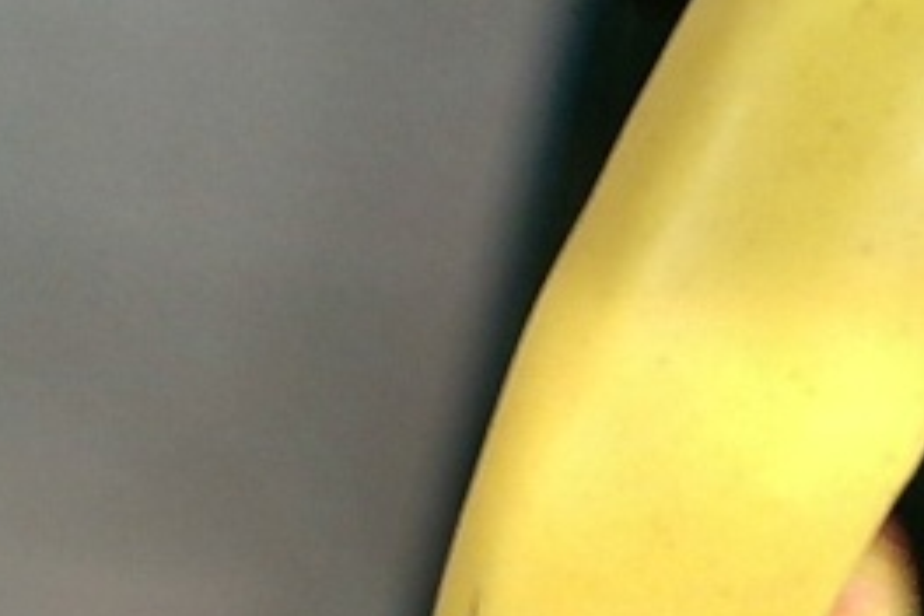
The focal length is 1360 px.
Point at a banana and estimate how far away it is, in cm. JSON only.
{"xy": [880, 99], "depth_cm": 10.7}
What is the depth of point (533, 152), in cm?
34.6
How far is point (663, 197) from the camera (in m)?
0.11
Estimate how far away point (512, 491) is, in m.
0.12
